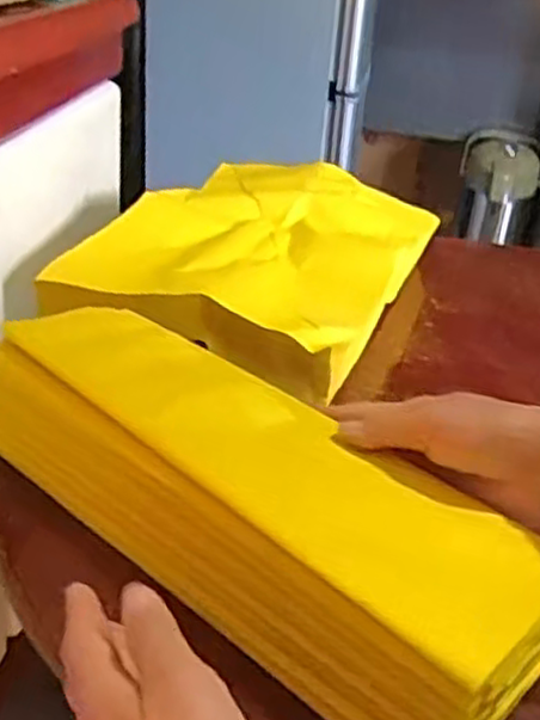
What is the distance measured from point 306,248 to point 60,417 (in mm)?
344

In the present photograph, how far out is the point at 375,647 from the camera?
37.2 cm

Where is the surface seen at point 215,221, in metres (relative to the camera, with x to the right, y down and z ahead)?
(-0.054, -0.137, 0.833)

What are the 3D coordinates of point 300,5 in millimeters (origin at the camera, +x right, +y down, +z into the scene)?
(53, -620, 1477)

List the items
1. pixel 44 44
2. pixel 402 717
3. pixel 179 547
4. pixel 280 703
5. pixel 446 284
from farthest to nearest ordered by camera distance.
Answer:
pixel 446 284, pixel 44 44, pixel 179 547, pixel 280 703, pixel 402 717

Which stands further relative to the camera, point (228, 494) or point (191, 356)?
point (191, 356)

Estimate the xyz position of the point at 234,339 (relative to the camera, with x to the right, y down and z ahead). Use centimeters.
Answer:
(-2.6, -1.5, 62.0)

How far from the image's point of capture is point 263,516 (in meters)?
0.405

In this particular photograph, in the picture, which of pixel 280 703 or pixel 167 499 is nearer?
pixel 280 703

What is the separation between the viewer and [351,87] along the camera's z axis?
1.429m

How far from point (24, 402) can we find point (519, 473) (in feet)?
0.962

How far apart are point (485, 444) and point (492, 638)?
0.111 metres

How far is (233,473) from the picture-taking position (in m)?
0.428

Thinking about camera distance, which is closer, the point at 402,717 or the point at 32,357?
the point at 402,717

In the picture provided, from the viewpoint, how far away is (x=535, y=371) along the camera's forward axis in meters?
0.749

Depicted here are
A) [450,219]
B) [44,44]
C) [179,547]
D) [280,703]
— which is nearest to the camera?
[280,703]

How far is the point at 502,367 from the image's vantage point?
749mm

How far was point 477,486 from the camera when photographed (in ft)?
1.475

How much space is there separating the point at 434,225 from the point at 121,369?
0.518 metres

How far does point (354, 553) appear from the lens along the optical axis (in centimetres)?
39.0

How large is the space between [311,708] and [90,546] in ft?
0.566

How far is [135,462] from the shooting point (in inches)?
18.11

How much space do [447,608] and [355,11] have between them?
49.21 inches
